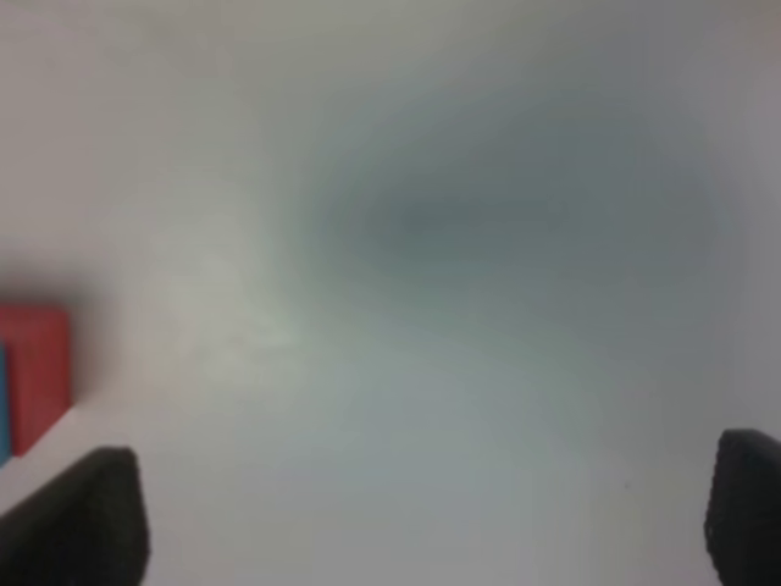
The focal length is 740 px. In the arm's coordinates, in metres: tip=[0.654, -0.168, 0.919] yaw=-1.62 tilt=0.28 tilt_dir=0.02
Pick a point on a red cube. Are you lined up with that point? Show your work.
Red cube: pixel (35, 368)
Going straight down, the gripper lands at: (393, 327)
Gap right in the image ≈ -0.115 m
Gap up in the image ≈ -0.010 m
Image right, in the arm's axes = (cos(yaw), sin(yaw)) = (cos(-1.62), sin(-1.62)) = (-0.049, -0.999)
Image up, in the arm's axes = (-sin(yaw), cos(yaw)) = (0.999, -0.049)
Move = gap right × image right + gap up × image up = -0.115 × (-0.049, -0.999) + (-0.010) × (0.999, -0.049) = (-0.004, 0.115) m
Target = tip + move = (0.654, -0.168) + (-0.004, 0.115) = (0.650, -0.053) m
Length of the move = √((-0.004)² + 0.115²) = 0.115 m
Lined up (within 0.02 m)? 0.115 ≥ 0.02, so no
